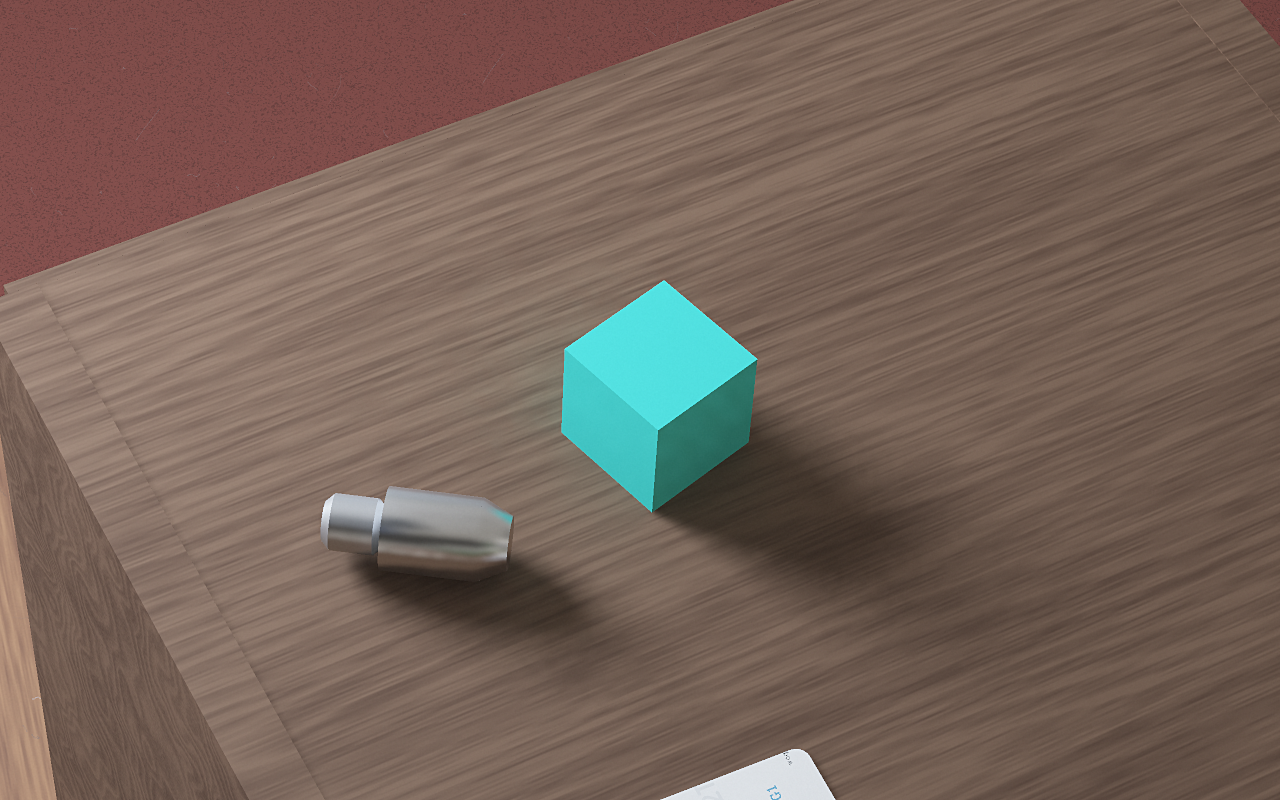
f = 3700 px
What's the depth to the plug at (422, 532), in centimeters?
83.2 cm.
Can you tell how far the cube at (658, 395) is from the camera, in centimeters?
84.2 cm.
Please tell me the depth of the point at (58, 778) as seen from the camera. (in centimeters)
104.8 cm.
